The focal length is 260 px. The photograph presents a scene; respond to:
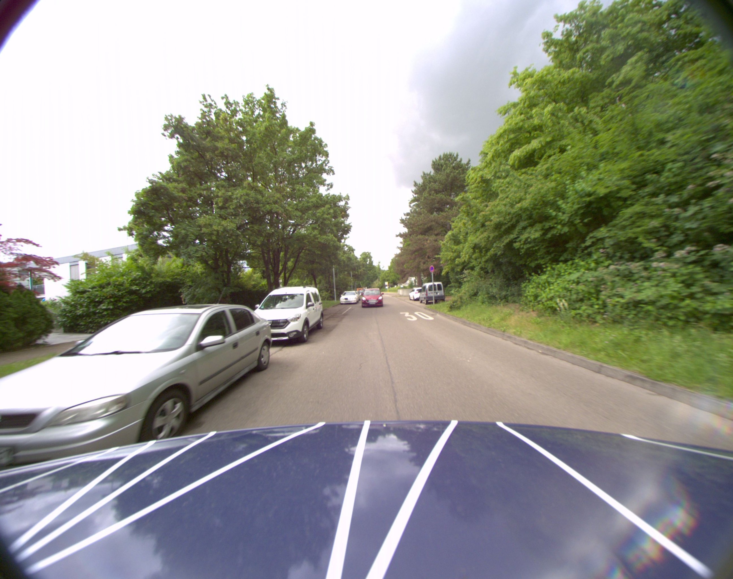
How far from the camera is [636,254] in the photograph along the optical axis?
542 centimetres

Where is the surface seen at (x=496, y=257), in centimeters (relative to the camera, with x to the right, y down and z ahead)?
(547, -148, 1093)

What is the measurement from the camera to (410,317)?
14.6m

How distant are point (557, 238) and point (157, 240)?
14311 mm

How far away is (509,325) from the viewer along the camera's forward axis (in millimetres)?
8356

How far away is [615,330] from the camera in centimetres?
555

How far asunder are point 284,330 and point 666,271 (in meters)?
8.39

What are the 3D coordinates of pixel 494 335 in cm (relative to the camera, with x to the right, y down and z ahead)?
(388, 131, 789)

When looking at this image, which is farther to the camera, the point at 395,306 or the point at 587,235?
the point at 395,306

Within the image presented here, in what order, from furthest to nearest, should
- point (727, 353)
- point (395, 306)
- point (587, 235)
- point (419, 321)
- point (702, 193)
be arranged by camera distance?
point (395, 306)
point (419, 321)
point (587, 235)
point (702, 193)
point (727, 353)

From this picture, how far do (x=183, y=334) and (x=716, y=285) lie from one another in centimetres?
991

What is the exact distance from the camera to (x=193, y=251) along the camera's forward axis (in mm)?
9261

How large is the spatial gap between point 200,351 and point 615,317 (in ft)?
25.3

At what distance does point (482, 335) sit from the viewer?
852cm

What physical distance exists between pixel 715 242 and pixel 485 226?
18.8ft

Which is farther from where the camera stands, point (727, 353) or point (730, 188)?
point (730, 188)

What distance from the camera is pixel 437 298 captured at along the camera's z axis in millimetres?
20942

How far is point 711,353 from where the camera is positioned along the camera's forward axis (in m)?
3.79

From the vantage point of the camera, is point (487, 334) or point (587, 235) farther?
point (487, 334)

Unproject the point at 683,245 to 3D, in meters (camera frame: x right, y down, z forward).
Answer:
(5.90, -0.87, 4.81)

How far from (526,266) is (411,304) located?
48.1ft

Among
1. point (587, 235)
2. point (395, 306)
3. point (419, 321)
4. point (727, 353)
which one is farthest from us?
point (395, 306)

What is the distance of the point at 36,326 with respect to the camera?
835 cm
